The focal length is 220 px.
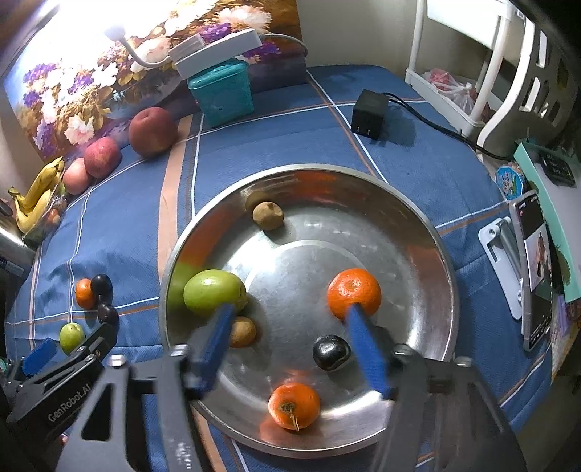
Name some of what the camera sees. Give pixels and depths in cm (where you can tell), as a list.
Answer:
- black power adapter [369,114]: 21.4 cm
- phone [536,268]
- white stand [502,264]
- white rack [483,73]

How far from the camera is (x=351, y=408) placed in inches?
5.40

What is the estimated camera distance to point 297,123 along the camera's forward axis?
0.865 feet

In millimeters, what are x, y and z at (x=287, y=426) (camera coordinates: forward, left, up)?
(118, 1, -122)

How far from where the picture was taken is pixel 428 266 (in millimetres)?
159

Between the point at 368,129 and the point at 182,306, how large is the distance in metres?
0.279

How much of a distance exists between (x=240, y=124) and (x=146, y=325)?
0.920 feet

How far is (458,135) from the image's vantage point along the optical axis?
23.3 cm

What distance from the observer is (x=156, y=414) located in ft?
0.477

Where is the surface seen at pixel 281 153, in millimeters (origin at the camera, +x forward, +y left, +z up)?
(242, 10, 111)

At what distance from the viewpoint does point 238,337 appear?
6.00 inches

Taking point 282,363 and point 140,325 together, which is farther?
point 140,325

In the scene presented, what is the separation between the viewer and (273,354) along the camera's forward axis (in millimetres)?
166

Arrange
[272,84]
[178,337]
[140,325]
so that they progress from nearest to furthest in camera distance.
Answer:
1. [178,337]
2. [140,325]
3. [272,84]

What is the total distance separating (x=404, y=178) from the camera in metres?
0.216

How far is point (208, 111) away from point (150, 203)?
0.151 meters

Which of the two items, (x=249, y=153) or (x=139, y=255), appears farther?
(x=249, y=153)

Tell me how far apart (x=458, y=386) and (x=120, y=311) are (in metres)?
0.285
